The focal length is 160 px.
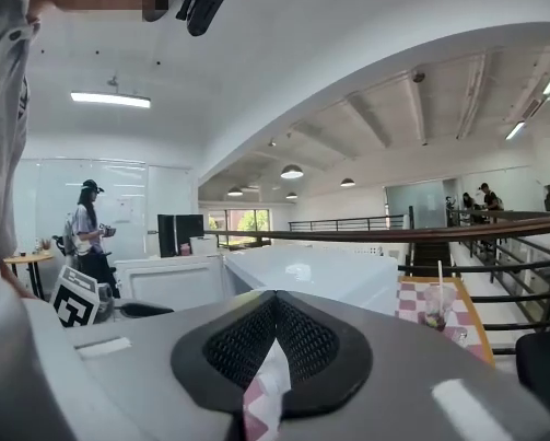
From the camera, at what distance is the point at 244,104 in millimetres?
1993

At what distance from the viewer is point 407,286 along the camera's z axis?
654 millimetres

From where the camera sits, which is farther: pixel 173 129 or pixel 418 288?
pixel 173 129

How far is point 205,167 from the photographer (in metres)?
3.253

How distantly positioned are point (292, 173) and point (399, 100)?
10.658 feet

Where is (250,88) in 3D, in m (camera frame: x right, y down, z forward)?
(-0.339, -1.808, 1.860)

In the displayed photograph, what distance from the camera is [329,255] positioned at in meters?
0.459

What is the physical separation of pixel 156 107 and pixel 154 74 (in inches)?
37.64

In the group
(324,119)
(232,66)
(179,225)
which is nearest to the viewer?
(179,225)

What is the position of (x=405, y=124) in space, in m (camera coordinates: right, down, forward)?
(3.890, -2.804, 3.670)

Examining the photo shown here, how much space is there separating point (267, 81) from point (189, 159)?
2.536 metres

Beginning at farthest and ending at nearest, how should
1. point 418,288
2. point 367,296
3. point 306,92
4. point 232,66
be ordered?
1. point 232,66
2. point 306,92
3. point 418,288
4. point 367,296

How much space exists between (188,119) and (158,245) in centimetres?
289.0

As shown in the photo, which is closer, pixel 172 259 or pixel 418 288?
pixel 172 259

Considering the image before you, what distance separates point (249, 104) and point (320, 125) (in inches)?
120.68

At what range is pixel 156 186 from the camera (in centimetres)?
292.7

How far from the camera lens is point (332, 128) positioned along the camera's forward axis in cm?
432.5

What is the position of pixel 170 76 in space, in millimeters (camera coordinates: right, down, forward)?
(-1839, -2450, 1967)

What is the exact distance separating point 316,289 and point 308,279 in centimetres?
4.5

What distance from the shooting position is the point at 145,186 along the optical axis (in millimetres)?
2781

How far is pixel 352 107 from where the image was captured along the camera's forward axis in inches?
125.39

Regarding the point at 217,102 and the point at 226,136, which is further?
the point at 217,102

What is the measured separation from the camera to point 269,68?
155.2 cm
